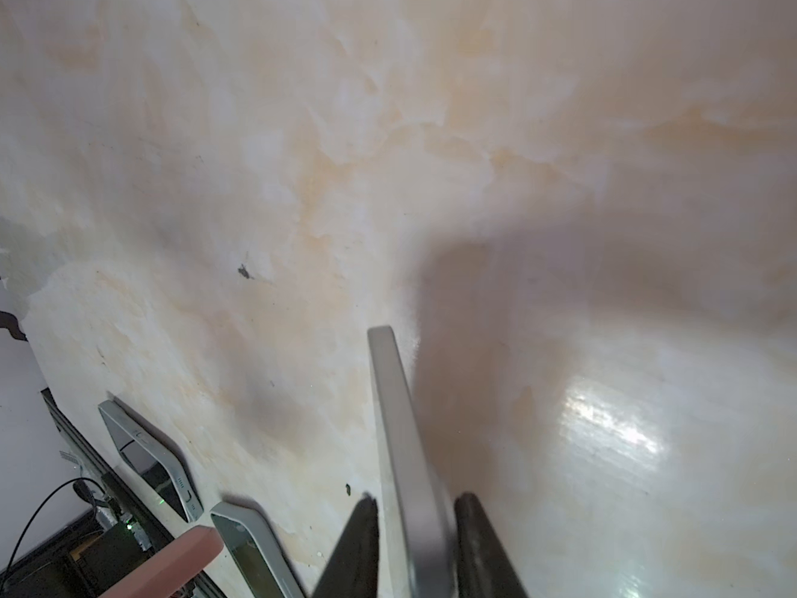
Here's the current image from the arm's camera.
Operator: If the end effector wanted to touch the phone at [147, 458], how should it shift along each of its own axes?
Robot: Shift 10.1 inches left, 8.5 inches down and 8.3 inches forward.
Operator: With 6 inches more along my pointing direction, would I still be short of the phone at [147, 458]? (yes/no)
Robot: Yes
